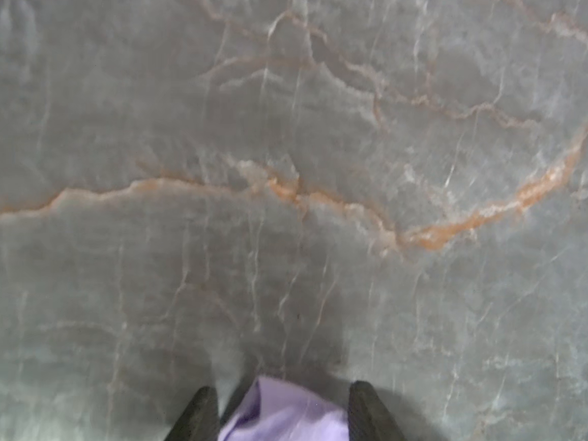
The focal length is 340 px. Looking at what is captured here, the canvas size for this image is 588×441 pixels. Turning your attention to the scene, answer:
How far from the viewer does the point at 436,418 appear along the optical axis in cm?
11.7

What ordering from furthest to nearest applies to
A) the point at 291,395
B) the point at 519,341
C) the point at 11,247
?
the point at 519,341 > the point at 291,395 > the point at 11,247

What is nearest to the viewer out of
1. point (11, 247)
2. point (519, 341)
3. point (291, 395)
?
point (11, 247)

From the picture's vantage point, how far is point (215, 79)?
89 millimetres

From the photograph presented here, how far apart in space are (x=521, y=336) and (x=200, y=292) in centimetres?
11.2

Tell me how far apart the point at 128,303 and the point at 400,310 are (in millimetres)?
80

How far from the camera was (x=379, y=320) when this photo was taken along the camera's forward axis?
0.355 feet

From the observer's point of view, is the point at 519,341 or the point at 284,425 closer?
the point at 284,425

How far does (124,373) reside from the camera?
9.0cm

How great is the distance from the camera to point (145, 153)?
86 mm

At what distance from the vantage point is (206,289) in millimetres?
94

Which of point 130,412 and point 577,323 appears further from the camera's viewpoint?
point 577,323

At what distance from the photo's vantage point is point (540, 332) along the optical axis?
126 millimetres

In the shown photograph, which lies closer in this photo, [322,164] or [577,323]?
[322,164]

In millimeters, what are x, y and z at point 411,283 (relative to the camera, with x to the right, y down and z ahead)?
(37, 19, 110)

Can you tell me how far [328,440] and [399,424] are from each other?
27mm

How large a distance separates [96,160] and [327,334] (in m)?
0.078

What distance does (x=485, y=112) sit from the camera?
0.111m

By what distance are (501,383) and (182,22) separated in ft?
0.485

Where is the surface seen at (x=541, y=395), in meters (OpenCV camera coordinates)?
(0.090, 0.060, 0.128)

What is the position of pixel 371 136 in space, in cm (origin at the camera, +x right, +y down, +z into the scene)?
(2.3, -2.4, 10.2)

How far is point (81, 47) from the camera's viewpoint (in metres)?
0.081

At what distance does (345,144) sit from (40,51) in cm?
8.0
